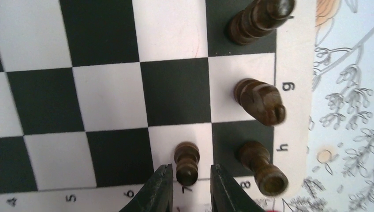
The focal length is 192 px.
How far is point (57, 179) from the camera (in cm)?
11.9
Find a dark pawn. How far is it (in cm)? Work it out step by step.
Position in the image: (187, 154)
Edge pixels: (175, 163), (197, 163)
Size in the image = 197 − 175 = 22 px
Physical size ≈ 1.2 cm
Depth = focal length × physical size / size in the image = 192 × 1.2 / 22 = 10.5 cm
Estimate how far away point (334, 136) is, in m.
0.116
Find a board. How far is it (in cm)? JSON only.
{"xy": [110, 97], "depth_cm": 10.7}
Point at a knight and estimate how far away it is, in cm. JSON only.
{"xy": [260, 101], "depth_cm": 7.7}
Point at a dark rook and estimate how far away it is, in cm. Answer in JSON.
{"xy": [260, 167], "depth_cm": 9.4}
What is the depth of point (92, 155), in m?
0.115
